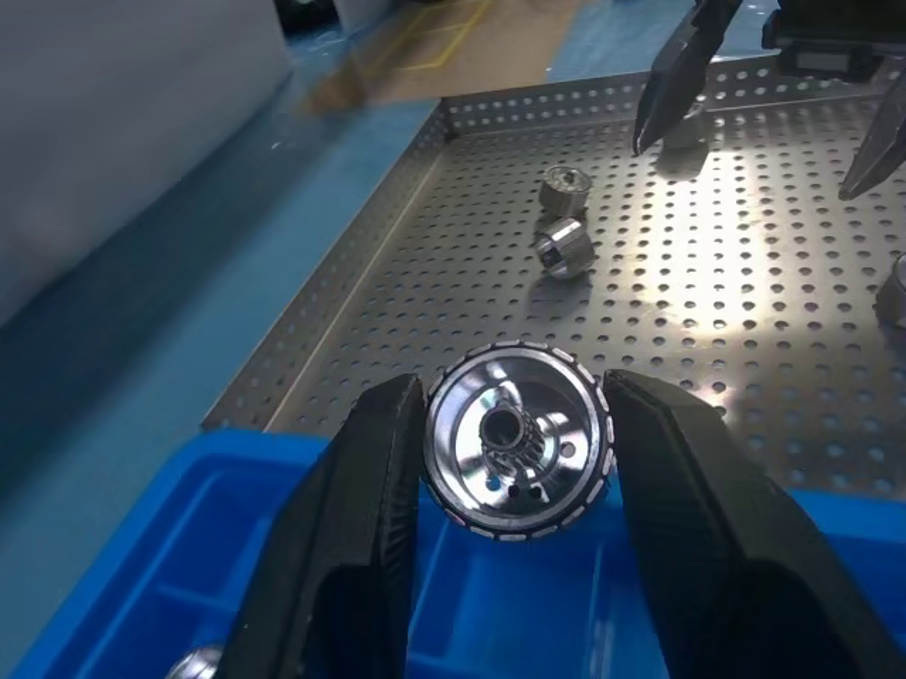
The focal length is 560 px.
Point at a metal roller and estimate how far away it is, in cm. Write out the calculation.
Location: (520, 427)
Endpoints: (518, 343), (518, 539)
Apparent size = 539 - 343 = 196 px
Actual size: about 3.7 cm
Distance from the camera = focal length * actual size / apparent size = 560 * 3.7 / 196 = 10.6 cm
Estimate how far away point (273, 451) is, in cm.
23.0
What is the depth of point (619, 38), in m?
0.62
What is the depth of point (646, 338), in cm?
29.7
